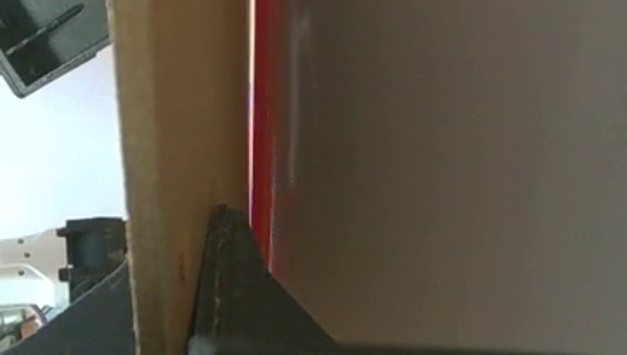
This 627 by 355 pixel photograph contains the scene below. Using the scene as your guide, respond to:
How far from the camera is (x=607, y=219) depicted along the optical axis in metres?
0.156

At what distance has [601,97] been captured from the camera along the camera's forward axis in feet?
0.500

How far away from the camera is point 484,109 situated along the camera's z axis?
0.186 meters

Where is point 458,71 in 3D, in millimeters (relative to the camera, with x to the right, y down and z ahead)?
(36, -27, 190)

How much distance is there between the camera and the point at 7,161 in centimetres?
97.8

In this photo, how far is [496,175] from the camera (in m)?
0.186

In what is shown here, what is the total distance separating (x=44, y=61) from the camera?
38.3 cm

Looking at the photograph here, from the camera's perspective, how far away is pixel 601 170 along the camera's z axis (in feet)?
0.510

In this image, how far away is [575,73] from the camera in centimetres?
15.8

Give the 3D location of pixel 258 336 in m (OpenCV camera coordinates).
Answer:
(-0.006, 0.018, 0.084)

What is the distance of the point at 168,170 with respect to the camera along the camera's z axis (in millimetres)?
84

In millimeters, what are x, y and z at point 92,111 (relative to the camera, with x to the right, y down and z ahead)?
(-299, -89, 975)
